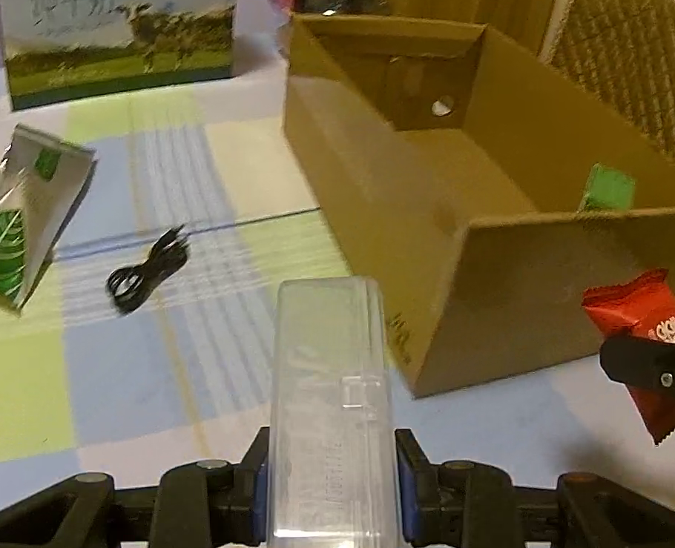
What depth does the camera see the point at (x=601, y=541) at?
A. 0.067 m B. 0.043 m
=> A
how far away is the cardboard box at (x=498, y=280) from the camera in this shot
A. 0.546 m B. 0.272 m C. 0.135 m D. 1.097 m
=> B
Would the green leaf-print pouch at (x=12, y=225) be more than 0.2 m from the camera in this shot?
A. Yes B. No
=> A
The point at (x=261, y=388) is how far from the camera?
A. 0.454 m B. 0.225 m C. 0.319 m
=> C
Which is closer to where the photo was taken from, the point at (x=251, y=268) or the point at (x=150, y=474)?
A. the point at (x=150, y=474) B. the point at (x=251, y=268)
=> A
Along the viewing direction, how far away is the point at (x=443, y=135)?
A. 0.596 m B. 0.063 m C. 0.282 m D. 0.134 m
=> A
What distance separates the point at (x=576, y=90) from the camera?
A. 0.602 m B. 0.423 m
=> B
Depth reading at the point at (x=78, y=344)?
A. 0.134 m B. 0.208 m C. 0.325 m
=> C
